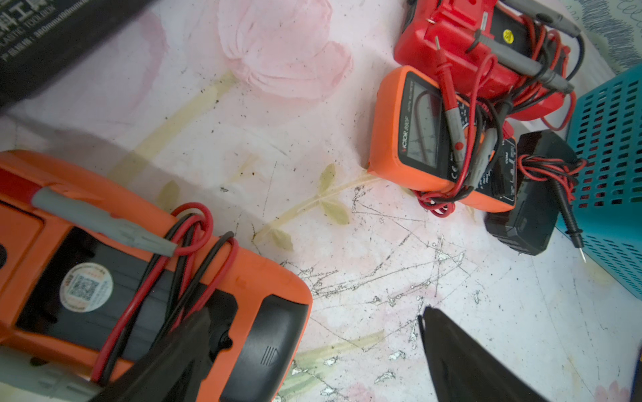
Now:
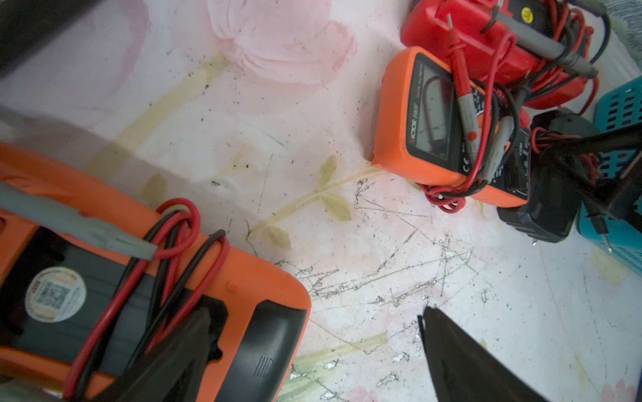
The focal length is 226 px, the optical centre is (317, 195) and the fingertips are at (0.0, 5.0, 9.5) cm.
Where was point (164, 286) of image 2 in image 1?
[182, 281]
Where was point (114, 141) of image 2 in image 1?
[133, 151]
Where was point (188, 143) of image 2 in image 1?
[200, 153]
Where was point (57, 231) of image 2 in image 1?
[89, 230]
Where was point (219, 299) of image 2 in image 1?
[230, 293]
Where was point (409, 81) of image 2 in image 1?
[400, 96]
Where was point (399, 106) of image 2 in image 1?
[392, 119]
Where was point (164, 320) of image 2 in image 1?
[181, 312]
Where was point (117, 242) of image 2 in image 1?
[143, 240]
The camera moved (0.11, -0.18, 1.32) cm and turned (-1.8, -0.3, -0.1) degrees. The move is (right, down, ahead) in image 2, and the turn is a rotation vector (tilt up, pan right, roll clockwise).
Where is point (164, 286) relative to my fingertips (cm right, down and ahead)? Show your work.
In image 1: (182, 281)
Lens distortion: small
With the camera's turn undone = (182, 281) rotated by (1.8, 0.3, 0.1) degrees = (185, 272)
Disparity in x = 185 - 164 = 21 px
Pixels from centre = 185 - 317 = -132 px
Depth = (focal length * move right - pixels from centre * move ahead) / disparity = (226 * 0.11 - (-132) * 1.32) / 21 = (24.86 - (-174.24)) / 21 = 199.1 / 21 = 9.5 cm
Right of the camera ~ -6.4 cm
Down from the camera ~ 3.6 cm
From the fingertips = (right, down, depth) - fingertips = (-6.4, 3.6, 9.5) - (0.0, 5.0, 9.5) = (-6.4, -1.4, 0.0) cm
If I closed now, would that point be between the fingertips? no
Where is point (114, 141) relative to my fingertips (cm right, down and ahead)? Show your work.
In image 1: (133, 151)
Lens distortion: small
With the camera's turn undone = (133, 151) rotated by (1.8, 0.3, 0.1) degrees = (134, 143)
Disparity in x = 134 - 114 = 20 px
Pixels from centre = 134 - 317 = -183 px
Depth = (focal length * move right - pixels from centre * move ahead) / disparity = (226 * 0.11 - (-183) * 1.32) / 20 = (24.86 - (-241.56)) / 20 = 266.42 / 20 = 13.3 cm
Right of the camera ~ -12.0 cm
Down from the camera ~ -3.0 cm
From the fingertips = (right, down, depth) - fingertips = (-12.0, -3.0, 13.3) - (0.0, 5.0, 9.5) = (-12.0, -8.0, 3.8) cm
If I closed now, would that point be between the fingertips? no
